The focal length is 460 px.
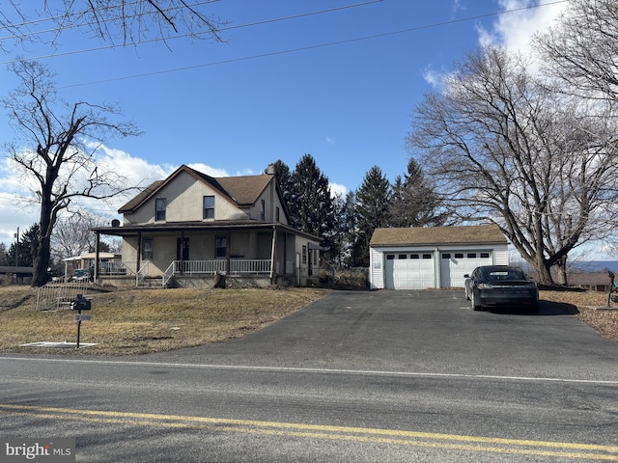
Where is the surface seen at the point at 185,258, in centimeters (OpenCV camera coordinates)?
(-788, 176, 2927)

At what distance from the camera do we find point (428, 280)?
92.0 feet

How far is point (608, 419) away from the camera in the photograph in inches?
200

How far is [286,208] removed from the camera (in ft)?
122

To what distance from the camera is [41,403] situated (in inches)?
234

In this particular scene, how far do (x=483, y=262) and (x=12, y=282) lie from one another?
42778 millimetres

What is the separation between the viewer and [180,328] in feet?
48.9

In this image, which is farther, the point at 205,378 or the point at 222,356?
the point at 222,356

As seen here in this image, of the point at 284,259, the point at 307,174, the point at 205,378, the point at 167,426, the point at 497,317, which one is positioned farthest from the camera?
the point at 307,174

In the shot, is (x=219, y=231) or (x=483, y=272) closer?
(x=483, y=272)

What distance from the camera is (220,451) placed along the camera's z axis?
4223 mm

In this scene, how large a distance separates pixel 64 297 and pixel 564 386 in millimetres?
22196

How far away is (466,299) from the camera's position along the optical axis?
19594 millimetres

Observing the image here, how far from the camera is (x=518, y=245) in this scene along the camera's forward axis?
1129 inches

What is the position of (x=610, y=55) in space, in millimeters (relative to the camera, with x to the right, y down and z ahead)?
(9655, -5638, 14625)

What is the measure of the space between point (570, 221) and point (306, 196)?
34.1m

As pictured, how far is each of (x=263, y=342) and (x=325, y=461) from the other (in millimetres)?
7793

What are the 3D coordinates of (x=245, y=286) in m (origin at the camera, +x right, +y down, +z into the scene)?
(-3.47, 3.05, 25.08)

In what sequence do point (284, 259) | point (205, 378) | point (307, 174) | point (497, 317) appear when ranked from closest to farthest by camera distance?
point (205, 378), point (497, 317), point (284, 259), point (307, 174)

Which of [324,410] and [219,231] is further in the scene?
[219,231]

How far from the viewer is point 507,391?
253 inches

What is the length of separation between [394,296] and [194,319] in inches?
379

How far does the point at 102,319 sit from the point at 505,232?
23.8 m
